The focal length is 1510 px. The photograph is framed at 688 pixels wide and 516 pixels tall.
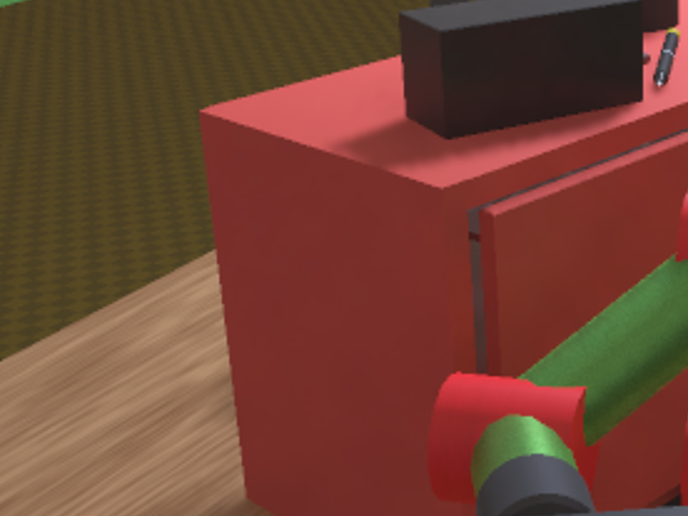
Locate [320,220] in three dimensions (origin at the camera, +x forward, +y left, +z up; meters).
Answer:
(0.918, 0.014, 0.022)

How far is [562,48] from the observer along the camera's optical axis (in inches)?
35.62

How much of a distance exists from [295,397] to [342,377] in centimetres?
6.2

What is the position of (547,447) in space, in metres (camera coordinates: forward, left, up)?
(0.705, -0.094, -0.089)

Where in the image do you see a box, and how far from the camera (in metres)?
(522, 58), 0.897 metres

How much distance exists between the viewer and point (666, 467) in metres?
0.996

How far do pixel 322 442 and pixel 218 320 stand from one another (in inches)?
16.16

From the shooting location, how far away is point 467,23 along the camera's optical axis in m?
0.882

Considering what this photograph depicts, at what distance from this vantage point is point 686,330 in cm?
75.7

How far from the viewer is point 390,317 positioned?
0.892m

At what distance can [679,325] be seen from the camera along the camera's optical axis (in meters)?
0.756

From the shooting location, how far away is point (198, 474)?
1134 mm

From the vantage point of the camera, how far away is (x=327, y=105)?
98.0cm
